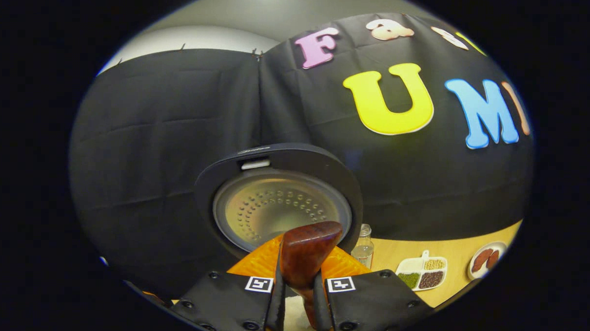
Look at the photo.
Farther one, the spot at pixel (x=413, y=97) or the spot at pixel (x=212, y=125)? the spot at pixel (x=212, y=125)
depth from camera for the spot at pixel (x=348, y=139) about 52.9 cm
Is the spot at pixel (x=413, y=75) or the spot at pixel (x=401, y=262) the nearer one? the spot at pixel (x=401, y=262)
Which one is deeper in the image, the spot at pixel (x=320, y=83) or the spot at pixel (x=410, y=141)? the spot at pixel (x=320, y=83)
